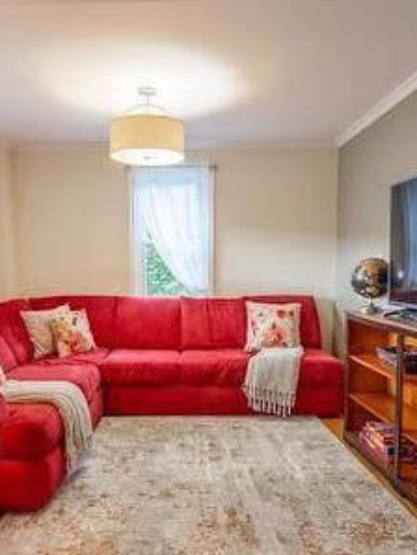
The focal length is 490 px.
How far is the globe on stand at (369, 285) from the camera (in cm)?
304.7
